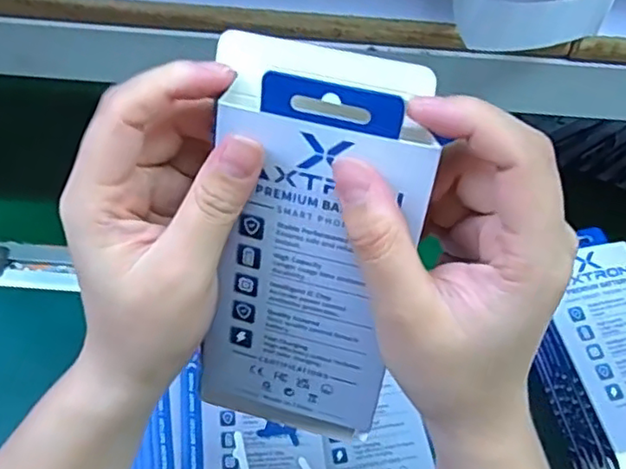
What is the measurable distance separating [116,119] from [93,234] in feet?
0.14

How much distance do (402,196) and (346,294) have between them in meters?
0.05

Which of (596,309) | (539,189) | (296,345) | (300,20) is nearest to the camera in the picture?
(539,189)

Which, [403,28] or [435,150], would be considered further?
[403,28]

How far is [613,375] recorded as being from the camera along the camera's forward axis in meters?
0.41

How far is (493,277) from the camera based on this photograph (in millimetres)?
211

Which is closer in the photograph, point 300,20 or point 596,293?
point 300,20

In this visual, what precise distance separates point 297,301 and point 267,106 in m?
0.08

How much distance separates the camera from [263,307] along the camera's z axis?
0.841 feet

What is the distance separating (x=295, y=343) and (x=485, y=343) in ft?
0.27

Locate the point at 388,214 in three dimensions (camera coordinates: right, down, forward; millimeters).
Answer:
(24, -7, 207)

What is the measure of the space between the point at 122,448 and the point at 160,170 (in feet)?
0.42

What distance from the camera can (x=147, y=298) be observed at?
0.732 feet

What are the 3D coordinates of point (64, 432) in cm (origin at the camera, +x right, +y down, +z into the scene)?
(-10.2, 8.1, 25.8)

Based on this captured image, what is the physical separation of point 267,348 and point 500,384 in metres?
0.10

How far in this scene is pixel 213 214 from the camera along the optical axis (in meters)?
0.22

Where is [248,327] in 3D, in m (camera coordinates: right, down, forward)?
(-0.027, 0.039, 0.264)

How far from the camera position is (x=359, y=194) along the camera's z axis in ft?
0.68

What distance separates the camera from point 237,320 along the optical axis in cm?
26.4

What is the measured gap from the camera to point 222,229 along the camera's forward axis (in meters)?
0.23

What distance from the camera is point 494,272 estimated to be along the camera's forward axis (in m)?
0.21

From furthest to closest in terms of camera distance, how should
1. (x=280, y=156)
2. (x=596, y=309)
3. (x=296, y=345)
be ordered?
(x=596, y=309) > (x=296, y=345) > (x=280, y=156)
